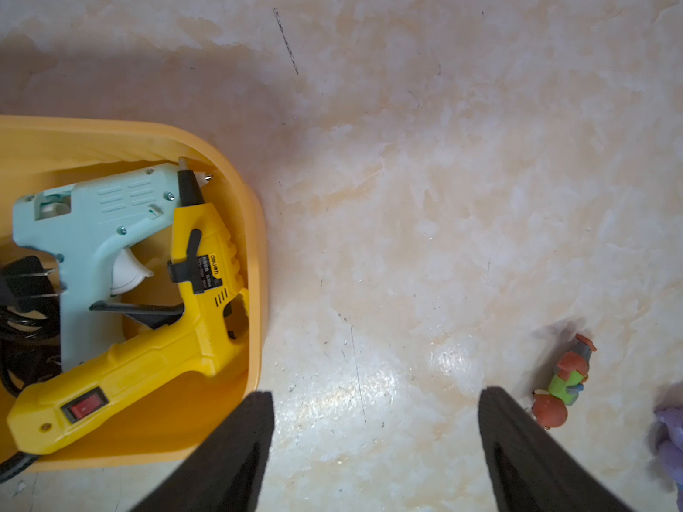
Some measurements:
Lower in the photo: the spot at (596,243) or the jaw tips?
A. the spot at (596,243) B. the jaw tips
B
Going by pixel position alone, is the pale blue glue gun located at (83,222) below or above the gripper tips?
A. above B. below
A
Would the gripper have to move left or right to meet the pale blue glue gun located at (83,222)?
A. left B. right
A
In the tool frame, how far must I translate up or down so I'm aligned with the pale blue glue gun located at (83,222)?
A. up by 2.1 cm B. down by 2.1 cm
A
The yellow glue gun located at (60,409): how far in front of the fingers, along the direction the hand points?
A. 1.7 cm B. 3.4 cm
B
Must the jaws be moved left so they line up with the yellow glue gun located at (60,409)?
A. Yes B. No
A
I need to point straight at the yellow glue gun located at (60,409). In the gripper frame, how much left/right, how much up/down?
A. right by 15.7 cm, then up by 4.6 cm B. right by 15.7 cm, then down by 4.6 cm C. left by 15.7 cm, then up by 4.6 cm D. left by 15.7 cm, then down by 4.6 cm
D
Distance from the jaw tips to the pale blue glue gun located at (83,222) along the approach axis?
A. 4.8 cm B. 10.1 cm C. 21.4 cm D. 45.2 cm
B
